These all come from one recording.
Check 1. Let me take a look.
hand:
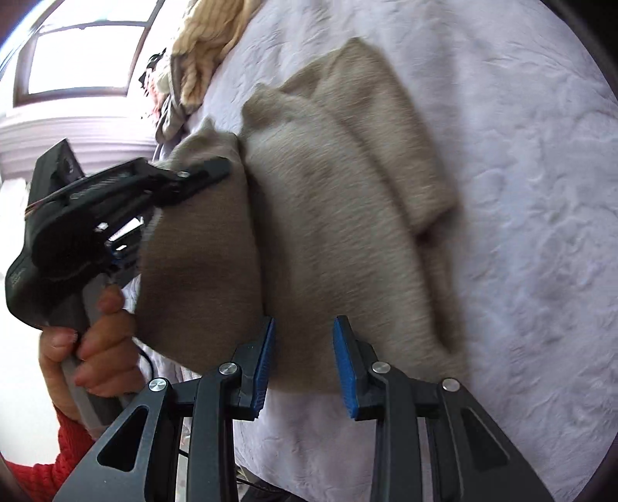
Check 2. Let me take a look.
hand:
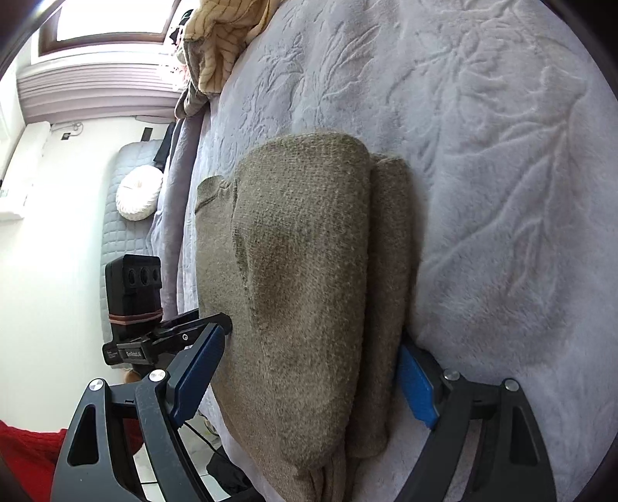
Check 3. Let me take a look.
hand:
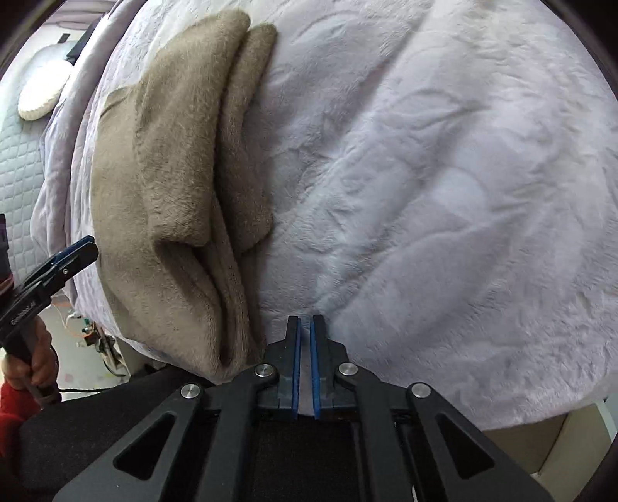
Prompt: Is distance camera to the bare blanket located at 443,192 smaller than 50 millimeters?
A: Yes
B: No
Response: B

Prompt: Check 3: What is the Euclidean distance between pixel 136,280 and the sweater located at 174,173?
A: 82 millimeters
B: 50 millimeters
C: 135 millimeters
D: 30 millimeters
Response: A

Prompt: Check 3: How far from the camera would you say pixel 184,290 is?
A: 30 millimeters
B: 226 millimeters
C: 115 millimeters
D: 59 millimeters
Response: C

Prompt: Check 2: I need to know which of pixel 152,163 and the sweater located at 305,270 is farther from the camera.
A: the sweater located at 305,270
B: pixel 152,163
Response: B

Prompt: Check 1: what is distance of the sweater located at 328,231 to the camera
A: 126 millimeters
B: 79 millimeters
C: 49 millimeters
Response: A

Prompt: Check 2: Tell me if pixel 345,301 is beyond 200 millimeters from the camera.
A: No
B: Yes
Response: A

